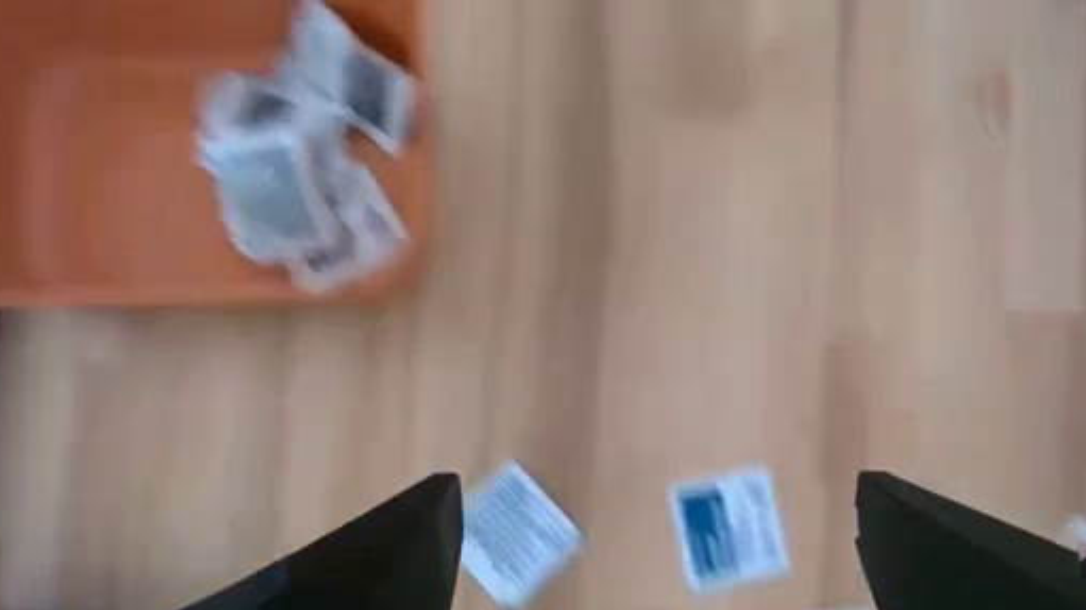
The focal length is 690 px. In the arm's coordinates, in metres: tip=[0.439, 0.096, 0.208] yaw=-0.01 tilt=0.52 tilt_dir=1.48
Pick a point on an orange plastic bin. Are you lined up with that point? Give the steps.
Orange plastic bin: at (66, 194)
Spot straight below the gripper: (607, 508)
Offset right in the image ≈ -0.245 m
Offset up in the image ≈ 0.140 m
Image right, in the arm's axes = (cos(yaw), sin(yaw)) = (cos(-0.01), sin(-0.01)) = (1.000, -0.010)
Image up, in the arm's axes = (-sin(yaw), cos(yaw)) = (0.010, 1.000)
Move = offset right · image right + offset up · image up = -0.245 · (1.000, -0.010) + 0.140 · (0.010, 1.000) = (-0.244, 0.142) m
New position = tip + move = (0.439, 0.096) + (-0.244, 0.142) = (0.195, 0.238) m
Length of the move = √((-0.244)² + 0.142²) = 0.282 m
Lined up (within 0.02 m)? 0.282 ≥ 0.02, so no
